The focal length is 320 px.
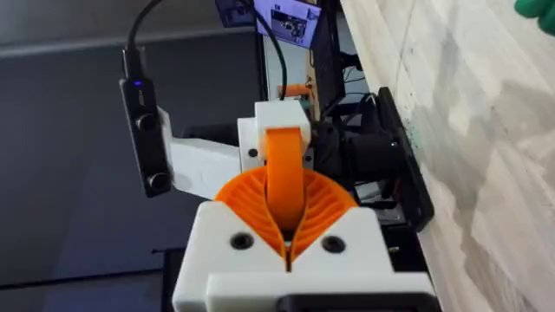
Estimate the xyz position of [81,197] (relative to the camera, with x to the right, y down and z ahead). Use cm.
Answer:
(-120.7, 27.7, 191.1)

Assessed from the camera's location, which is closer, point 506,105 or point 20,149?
point 506,105

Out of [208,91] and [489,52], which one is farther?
[208,91]

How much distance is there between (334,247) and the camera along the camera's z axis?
125mm

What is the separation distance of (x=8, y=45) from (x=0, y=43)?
0.266ft

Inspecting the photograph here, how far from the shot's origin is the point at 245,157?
264 millimetres

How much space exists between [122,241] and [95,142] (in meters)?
0.69

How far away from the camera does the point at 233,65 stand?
7.575 feet

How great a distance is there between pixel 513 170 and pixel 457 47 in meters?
0.11

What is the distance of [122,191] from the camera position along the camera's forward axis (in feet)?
6.35

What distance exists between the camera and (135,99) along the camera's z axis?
0.31m

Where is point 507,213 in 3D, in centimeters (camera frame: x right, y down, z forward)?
(16.1, 4.4, 22.5)

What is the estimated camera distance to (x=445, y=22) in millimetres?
278

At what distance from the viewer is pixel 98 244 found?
1.81 m

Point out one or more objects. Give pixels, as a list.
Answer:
- holder (279,115)

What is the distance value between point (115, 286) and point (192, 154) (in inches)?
70.59

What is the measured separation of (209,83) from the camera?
2.25 m

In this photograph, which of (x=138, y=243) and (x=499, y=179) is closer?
(x=499, y=179)
